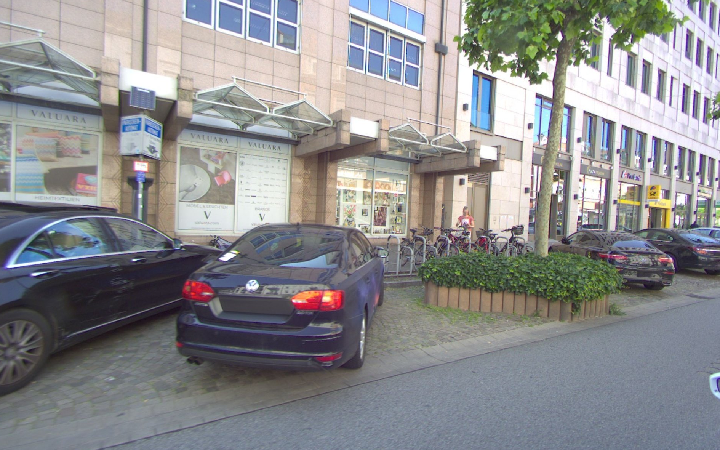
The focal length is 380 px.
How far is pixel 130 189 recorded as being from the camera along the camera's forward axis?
36.8 ft

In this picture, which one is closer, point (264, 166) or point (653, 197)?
point (264, 166)

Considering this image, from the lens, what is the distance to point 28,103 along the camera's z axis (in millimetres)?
9525

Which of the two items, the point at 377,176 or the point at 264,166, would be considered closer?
the point at 264,166

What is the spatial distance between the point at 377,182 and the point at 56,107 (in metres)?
10.6

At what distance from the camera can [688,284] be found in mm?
10278

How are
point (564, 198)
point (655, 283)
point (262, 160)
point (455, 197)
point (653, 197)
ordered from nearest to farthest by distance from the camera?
point (655, 283) → point (262, 160) → point (455, 197) → point (564, 198) → point (653, 197)

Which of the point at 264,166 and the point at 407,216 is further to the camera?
the point at 407,216

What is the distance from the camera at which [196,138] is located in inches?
455

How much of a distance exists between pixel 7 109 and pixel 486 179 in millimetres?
17736

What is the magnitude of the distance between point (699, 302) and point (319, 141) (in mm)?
9924

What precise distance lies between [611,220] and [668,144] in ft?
36.2

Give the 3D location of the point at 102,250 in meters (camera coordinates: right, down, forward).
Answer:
(-2.85, 0.27, 4.19)

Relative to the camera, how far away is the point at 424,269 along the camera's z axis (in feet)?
22.0

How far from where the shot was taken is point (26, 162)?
31.2 feet

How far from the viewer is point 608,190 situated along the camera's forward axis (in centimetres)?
2520

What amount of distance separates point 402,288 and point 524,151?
50.1ft

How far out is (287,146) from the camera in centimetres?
1311

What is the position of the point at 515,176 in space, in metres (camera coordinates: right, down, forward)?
(8.22, -2.45, 19.80)

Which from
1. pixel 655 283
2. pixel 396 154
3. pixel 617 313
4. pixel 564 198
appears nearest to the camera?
pixel 617 313

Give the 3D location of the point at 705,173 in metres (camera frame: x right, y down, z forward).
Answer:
(33.12, -4.70, 35.65)

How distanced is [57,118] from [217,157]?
3.98 metres

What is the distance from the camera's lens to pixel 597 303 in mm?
6863
